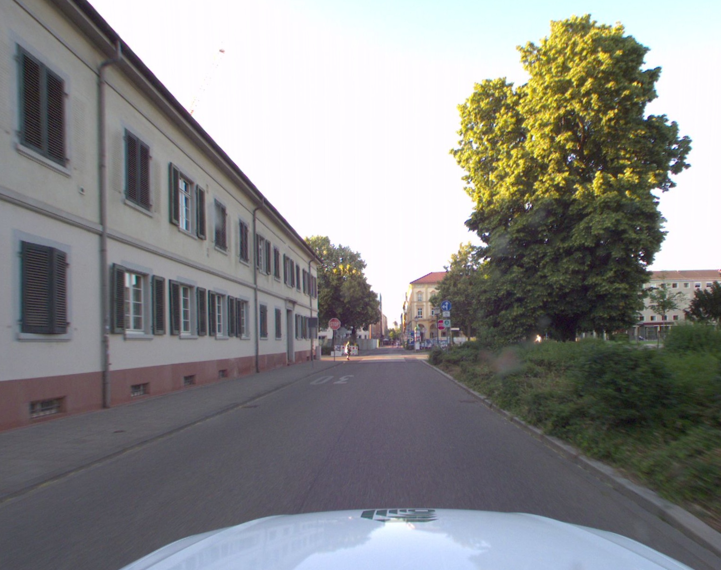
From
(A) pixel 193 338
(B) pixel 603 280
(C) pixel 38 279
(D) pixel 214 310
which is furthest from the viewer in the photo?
(B) pixel 603 280

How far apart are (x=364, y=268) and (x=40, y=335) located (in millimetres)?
51891

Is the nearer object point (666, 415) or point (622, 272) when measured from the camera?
point (666, 415)

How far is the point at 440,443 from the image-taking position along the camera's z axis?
21.4 ft

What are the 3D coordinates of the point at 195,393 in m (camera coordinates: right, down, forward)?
(-4.90, 3.25, 13.72)

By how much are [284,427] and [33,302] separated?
5.12 m

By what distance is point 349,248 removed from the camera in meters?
60.5

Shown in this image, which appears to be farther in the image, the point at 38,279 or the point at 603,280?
the point at 603,280

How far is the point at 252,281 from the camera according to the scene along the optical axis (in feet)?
72.3

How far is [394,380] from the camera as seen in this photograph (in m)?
17.7

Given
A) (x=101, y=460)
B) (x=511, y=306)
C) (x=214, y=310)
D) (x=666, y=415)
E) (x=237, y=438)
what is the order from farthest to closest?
(x=511, y=306) → (x=214, y=310) → (x=237, y=438) → (x=101, y=460) → (x=666, y=415)

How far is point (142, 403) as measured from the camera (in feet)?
38.2

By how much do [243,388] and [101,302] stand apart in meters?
5.76

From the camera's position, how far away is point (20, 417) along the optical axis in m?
8.26

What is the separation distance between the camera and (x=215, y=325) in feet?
56.1

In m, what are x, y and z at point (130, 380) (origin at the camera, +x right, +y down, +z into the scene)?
(-5.73, 2.40, 11.60)

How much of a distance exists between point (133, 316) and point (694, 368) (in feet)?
41.2

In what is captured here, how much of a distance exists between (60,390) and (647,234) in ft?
88.4

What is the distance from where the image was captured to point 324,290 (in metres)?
53.0

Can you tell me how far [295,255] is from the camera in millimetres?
31727

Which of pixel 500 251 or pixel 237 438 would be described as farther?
pixel 500 251

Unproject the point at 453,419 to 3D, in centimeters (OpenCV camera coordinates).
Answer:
(184, 262, 862)

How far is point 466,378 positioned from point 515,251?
1225cm
